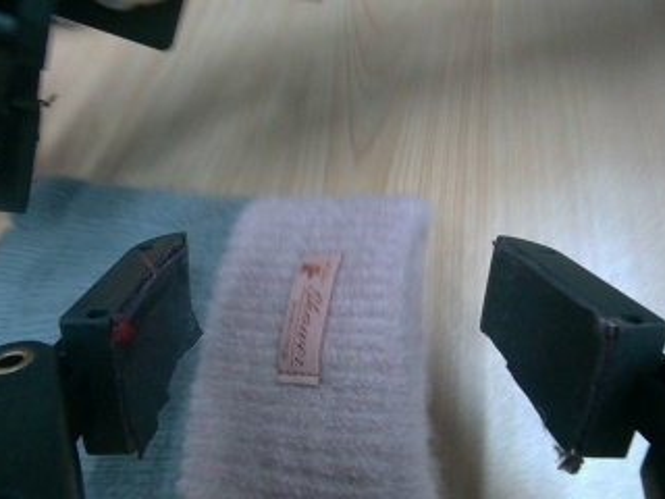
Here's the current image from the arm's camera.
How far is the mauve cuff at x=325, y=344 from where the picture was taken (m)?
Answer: 0.136
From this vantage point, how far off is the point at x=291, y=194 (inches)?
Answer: 6.6
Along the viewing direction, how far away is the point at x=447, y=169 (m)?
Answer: 0.164
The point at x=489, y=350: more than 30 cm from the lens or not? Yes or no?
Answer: no
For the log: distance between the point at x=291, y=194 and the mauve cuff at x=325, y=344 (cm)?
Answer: 6.0
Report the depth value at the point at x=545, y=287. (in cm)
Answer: 8.3
